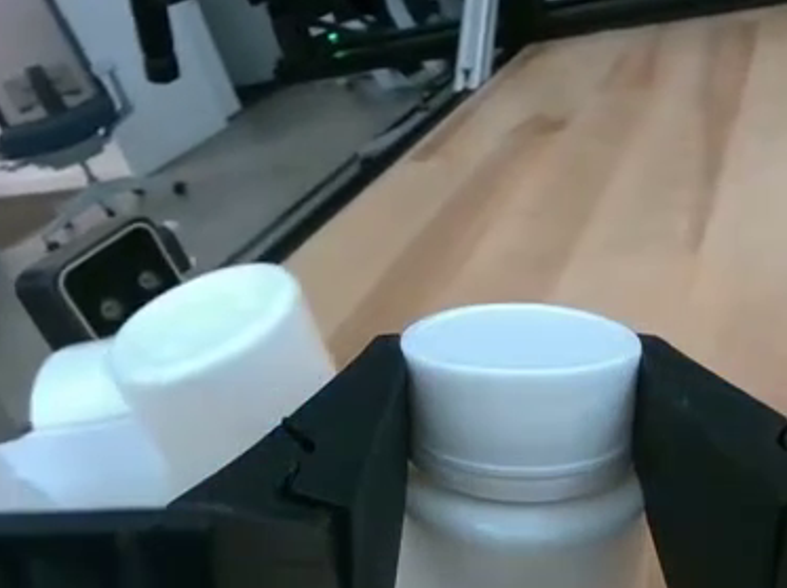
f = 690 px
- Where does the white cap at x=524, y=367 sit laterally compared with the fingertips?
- Left 0.3 cm
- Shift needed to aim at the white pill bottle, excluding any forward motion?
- Left 0.2 cm, then down 0.7 cm
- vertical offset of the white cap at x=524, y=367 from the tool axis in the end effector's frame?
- Up 1.2 cm
